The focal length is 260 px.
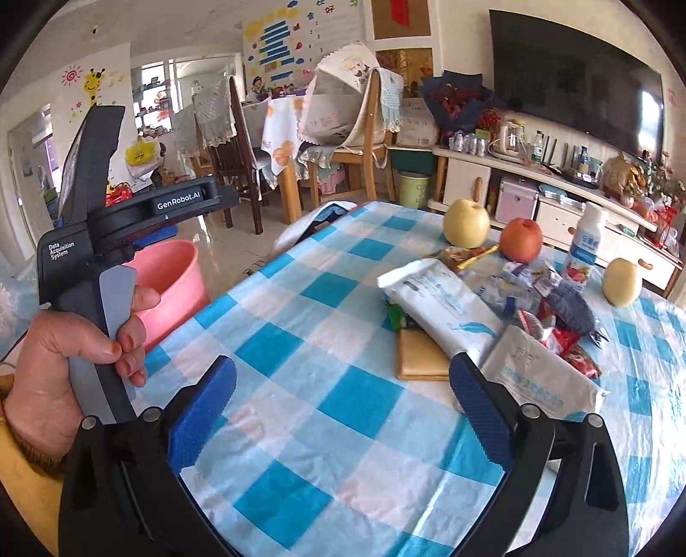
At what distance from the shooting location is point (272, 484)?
0.148 metres

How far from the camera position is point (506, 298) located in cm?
26.1

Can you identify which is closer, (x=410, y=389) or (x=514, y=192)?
(x=410, y=389)

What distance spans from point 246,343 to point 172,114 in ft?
14.498

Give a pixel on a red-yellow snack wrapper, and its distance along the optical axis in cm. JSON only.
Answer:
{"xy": [467, 255], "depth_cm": 30.3}

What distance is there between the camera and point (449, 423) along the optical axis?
18.2cm

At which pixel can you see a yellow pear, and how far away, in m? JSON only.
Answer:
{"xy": [466, 223], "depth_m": 0.364}

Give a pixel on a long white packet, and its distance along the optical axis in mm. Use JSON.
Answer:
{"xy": [446, 304], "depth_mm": 247}

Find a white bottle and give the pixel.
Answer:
[585,248]

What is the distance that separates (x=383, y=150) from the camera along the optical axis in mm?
1490

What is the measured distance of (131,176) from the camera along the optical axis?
83.49 inches

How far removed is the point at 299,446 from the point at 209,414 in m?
0.127

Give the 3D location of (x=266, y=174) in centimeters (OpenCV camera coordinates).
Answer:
(-44.1, -61.3, 135.3)

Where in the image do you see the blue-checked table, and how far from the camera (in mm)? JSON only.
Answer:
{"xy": [321, 364], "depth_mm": 241}

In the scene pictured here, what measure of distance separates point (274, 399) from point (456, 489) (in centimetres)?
16.9

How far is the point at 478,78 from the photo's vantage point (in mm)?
1055

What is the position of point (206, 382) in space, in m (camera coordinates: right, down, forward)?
(-0.050, 0.036, 0.082)

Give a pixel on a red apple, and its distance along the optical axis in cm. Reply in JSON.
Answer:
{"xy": [521, 240], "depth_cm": 33.5}

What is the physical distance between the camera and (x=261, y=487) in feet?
0.476

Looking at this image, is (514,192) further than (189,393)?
Yes

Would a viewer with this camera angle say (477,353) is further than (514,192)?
No

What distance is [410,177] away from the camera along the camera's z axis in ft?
4.923

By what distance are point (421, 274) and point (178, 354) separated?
0.285 meters
